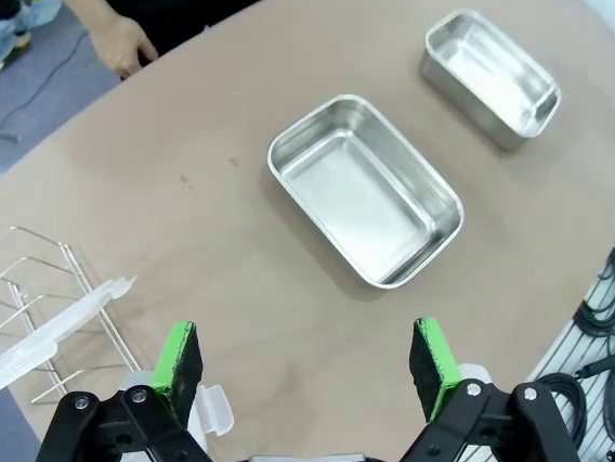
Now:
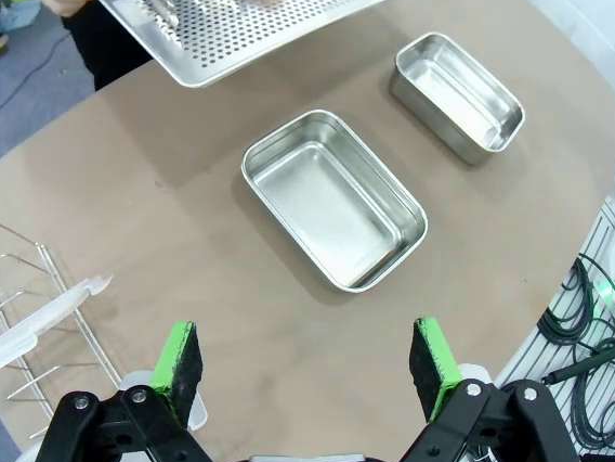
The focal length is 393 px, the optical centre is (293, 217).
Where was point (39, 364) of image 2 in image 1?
[65, 366]
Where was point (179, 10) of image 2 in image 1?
moved
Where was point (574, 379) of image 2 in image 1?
[607, 372]
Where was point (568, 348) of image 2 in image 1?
[603, 340]
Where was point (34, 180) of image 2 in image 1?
[55, 179]
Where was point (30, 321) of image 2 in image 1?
[52, 326]
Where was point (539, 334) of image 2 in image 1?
[574, 326]
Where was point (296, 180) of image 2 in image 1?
[325, 171]
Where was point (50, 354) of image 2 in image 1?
[76, 355]
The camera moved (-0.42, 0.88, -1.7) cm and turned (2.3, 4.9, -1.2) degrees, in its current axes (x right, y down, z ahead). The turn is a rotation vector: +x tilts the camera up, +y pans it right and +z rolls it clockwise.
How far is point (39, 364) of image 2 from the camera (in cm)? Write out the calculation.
Same point in image 1: (65, 366)
Lens distortion: too large to triangulate
Depth ≈ 33.7 cm
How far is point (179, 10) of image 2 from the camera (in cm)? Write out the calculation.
Same point in image 1: it moved, so can't triangulate
Depth ≈ 29.9 cm
